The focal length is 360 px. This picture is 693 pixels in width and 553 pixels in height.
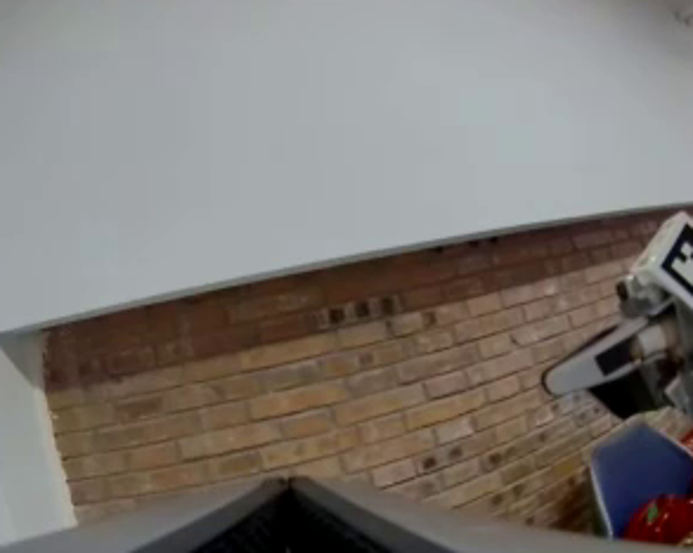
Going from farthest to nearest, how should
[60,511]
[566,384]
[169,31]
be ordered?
[169,31]
[60,511]
[566,384]

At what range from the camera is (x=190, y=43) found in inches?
29.51

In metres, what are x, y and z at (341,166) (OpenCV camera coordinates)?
(-0.006, -0.241, 0.772)

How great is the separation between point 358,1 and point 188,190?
0.767 metres

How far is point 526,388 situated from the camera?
37.67 inches

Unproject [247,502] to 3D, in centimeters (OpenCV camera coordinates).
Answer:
(-2.6, 6.3, 8.4)

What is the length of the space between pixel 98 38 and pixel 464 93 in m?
0.975

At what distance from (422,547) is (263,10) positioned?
1.110 metres

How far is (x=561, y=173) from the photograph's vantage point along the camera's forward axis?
3.174 feet

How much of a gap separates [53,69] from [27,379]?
778 mm

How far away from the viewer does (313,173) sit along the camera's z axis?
0.750 metres

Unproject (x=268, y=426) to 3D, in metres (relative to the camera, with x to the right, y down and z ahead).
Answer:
(-0.172, 0.347, 0.755)

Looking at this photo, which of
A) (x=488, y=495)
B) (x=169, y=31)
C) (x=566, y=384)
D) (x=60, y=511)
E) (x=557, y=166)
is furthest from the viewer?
(x=557, y=166)

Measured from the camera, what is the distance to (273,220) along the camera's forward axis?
0.704m

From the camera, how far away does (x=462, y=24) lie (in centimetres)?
100.7

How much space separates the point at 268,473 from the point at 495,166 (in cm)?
93.7

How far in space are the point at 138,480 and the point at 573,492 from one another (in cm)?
124.8

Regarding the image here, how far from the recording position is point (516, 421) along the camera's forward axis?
3.040 ft

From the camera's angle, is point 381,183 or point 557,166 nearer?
point 381,183

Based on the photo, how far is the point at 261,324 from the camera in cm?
80.5

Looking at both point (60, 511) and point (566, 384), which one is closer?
point (566, 384)

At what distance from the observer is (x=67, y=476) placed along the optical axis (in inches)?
23.27
